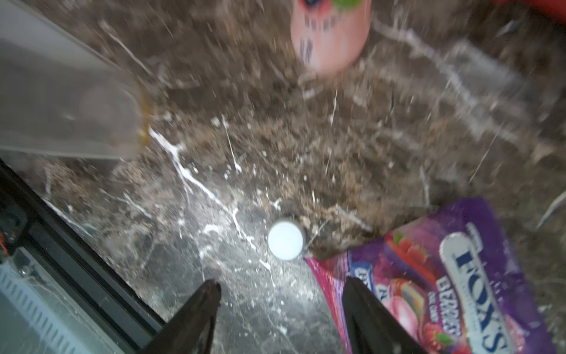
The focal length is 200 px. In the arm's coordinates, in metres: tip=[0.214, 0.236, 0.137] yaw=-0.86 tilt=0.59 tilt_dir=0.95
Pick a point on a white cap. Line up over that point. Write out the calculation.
White cap: at (286, 236)
Spot straight below the gripper: (300, 242)
Error right in the image: about -0.015 m
Error up in the image: about 0.005 m
Image right, in the arm's axes = (cos(yaw), sin(yaw)) = (cos(-0.86), sin(-0.86)) = (0.652, -0.758)
Image up, in the arm's axes = (-sin(yaw), cos(yaw)) = (0.758, 0.652)
Move = error right * image right + error up * image up = -0.015 * (0.652, -0.758) + 0.005 * (0.758, 0.652) = (-0.006, 0.015) m
Goal = tip + move = (0.214, 0.236) + (-0.006, 0.015) = (0.208, 0.251) m
Distance to move = sqrt((-0.006)^2 + 0.015^2) = 0.016 m
Lined up before moving (within 0.02 m)? 0.016 < 0.02, so yes
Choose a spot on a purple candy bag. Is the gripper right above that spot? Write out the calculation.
Purple candy bag: at (441, 270)
Spot straight below the gripper: (300, 242)
Error right in the image: about 0.113 m
Error up in the image: about -0.011 m
Image right, in the arm's axes = (cos(yaw), sin(yaw)) = (cos(-0.86), sin(-0.86)) = (0.652, -0.758)
Image up, in the arm's axes = (-sin(yaw), cos(yaw)) = (0.758, 0.652)
Move = error right * image right + error up * image up = 0.113 * (0.652, -0.758) + (-0.011) * (0.758, 0.652) = (0.065, -0.093) m
Goal = tip + move = (0.214, 0.236) + (0.065, -0.093) = (0.279, 0.143) m
Distance to move = sqrt(0.065^2 + (-0.093)^2) = 0.113 m
Lined up (within 0.02 m)? 0.113 >= 0.02, so no
